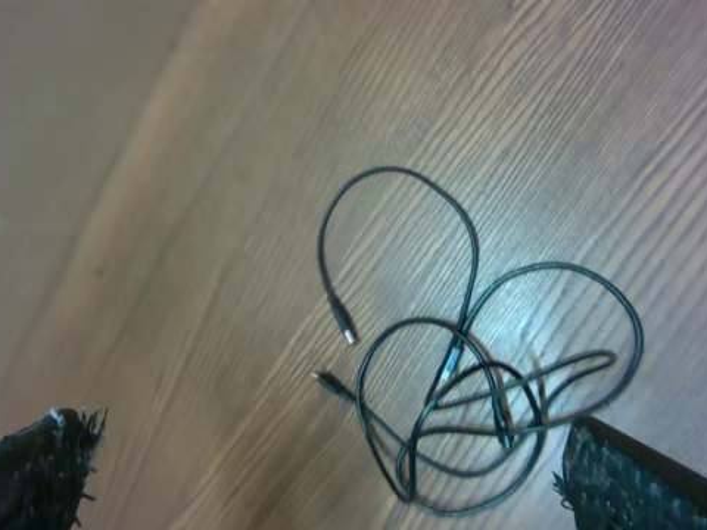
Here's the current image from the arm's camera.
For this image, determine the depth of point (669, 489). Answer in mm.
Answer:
I'd say 68 mm.
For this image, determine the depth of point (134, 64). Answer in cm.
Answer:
Roughly 58.0 cm.
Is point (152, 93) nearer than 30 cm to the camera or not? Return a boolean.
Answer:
False
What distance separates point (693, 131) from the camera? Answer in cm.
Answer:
The camera is 34.0 cm from point (693, 131).
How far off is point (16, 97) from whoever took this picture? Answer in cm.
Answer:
Approximately 50.9 cm.
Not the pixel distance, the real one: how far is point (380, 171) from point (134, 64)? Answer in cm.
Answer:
About 36.5 cm apart.
